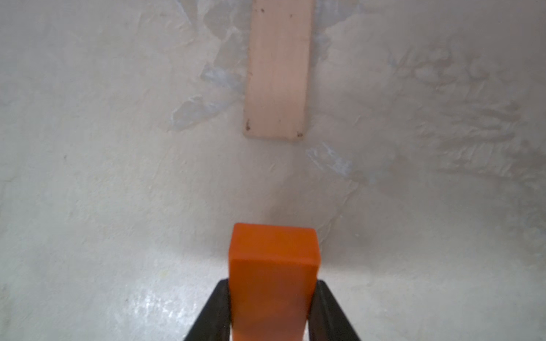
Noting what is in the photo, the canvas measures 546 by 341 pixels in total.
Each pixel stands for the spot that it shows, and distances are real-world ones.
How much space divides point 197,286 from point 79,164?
88mm

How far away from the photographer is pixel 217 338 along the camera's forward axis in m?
0.074

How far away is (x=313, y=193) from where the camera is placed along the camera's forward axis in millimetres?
133

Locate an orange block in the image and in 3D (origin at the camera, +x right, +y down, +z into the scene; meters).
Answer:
[272, 246], at (0.000, 0.024, 0.085)

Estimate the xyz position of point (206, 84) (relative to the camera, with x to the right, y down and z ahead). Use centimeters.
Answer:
(-3.6, -4.3, 13.0)

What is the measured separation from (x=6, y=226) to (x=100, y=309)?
2.59 inches

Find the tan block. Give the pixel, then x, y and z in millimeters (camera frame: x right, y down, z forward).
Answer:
[279,41], at (3, -58, 116)

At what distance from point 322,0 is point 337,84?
0.139 ft

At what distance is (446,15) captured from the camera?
12.9 cm

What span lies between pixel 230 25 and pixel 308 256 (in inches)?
4.51

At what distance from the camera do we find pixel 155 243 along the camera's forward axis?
13.4 centimetres

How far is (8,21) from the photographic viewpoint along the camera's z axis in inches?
5.04

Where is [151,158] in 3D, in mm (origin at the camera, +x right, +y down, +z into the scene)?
(-65, -6, 132)

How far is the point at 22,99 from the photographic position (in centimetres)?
13.0

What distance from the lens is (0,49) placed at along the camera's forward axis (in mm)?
129

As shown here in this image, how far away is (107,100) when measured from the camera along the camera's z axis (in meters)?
0.130
